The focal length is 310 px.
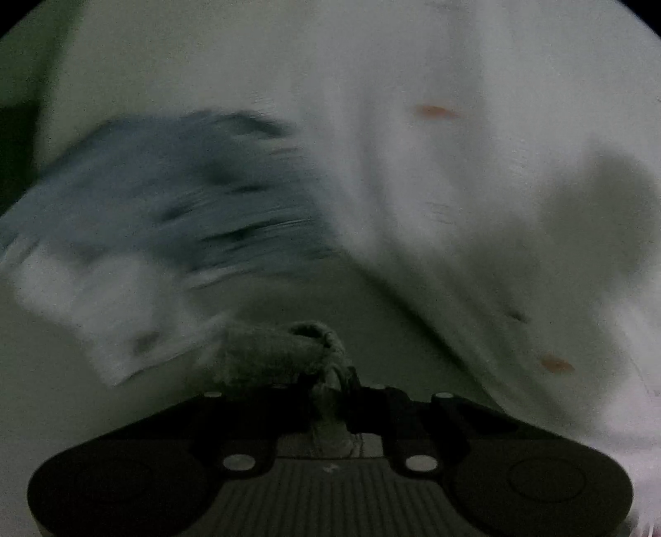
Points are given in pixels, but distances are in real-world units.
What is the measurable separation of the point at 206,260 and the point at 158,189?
9.0 centimetres

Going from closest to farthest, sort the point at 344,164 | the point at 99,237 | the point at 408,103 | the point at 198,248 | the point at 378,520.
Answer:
the point at 378,520, the point at 99,237, the point at 198,248, the point at 408,103, the point at 344,164

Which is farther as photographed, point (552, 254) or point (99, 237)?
point (552, 254)

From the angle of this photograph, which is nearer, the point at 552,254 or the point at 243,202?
the point at 243,202

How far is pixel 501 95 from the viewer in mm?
363

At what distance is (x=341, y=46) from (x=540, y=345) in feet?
2.121

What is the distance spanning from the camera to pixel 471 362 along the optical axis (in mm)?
484

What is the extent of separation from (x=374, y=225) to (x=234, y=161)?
305 millimetres

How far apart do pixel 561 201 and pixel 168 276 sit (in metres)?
0.521

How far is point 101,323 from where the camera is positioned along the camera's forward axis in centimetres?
18.1

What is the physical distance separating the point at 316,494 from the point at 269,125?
47.9 centimetres

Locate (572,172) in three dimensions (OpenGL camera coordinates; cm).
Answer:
(37.0, 19.0, -33.9)

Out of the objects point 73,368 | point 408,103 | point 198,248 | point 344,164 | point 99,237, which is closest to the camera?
point 73,368

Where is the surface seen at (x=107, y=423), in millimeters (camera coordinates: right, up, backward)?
(-154, -87, -157)

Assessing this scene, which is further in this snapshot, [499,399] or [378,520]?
[499,399]

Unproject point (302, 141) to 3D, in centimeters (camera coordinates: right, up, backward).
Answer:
(-5.8, 30.3, -54.7)

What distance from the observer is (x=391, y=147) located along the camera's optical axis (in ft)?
1.579

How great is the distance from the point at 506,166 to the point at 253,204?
1.226 feet

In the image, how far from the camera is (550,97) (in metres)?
0.323

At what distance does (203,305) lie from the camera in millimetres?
295

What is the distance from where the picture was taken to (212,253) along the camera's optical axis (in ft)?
0.992

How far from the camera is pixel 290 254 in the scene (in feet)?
1.274

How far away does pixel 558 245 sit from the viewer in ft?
1.224
